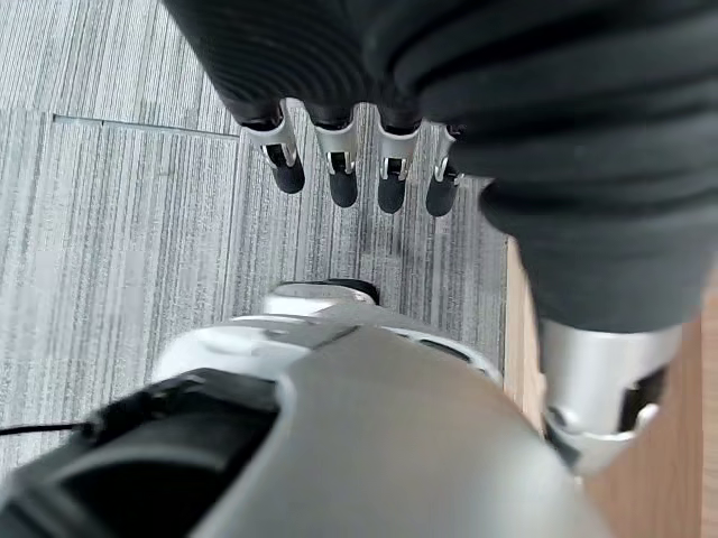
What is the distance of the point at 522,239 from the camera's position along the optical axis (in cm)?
6.0

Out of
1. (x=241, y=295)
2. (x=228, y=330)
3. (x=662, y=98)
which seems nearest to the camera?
(x=662, y=98)

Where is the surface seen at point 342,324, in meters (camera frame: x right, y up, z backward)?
(-0.010, -0.015, -0.140)

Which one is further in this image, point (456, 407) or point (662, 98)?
point (456, 407)

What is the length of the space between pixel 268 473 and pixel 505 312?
0.667 meters

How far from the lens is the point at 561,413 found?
0.244 feet

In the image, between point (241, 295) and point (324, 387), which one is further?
point (241, 295)

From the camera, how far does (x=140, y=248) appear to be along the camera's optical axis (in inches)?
24.15

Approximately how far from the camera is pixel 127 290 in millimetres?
604

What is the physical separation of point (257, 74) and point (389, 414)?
0.265 feet

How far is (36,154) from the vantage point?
610mm

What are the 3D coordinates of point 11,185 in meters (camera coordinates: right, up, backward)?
(-0.612, 0.177, -0.600)

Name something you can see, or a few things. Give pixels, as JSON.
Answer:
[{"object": "grey carpet", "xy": [111, 225]}]

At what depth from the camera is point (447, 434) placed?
79mm

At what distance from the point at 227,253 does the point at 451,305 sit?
42.1 centimetres

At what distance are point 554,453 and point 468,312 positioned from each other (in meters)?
0.597

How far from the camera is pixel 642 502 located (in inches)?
13.97

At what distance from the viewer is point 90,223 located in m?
0.608
